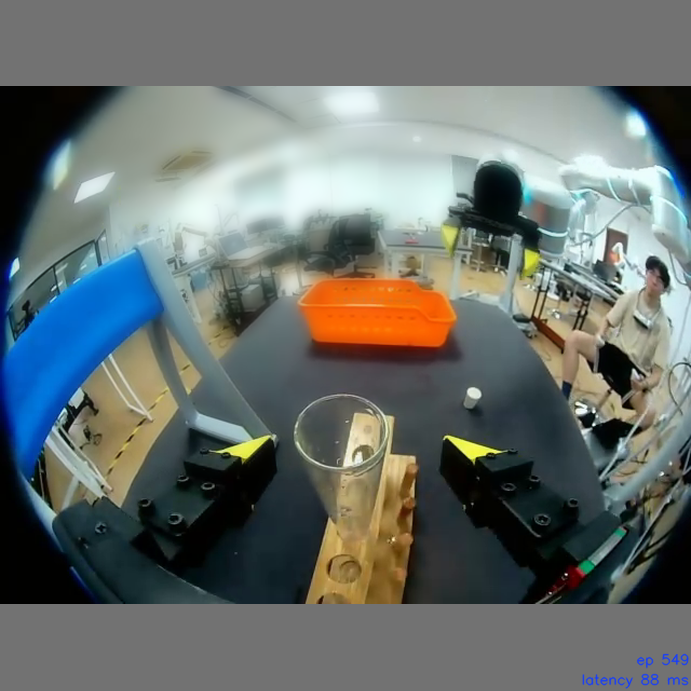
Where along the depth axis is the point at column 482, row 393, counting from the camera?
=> 0.32 m
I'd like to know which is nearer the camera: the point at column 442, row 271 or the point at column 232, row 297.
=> the point at column 232, row 297
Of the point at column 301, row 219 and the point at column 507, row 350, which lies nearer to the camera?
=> the point at column 507, row 350
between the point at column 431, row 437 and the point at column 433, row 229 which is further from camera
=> the point at column 433, row 229
